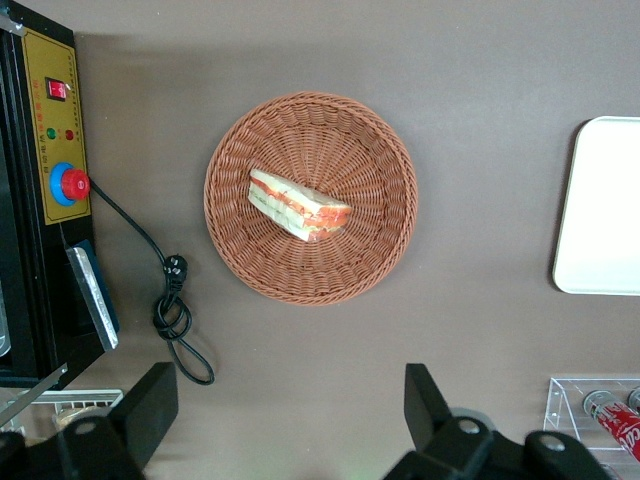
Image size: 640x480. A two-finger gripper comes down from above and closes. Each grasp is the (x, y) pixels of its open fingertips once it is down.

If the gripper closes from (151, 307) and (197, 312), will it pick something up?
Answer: Yes

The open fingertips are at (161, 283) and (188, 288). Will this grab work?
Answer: Yes

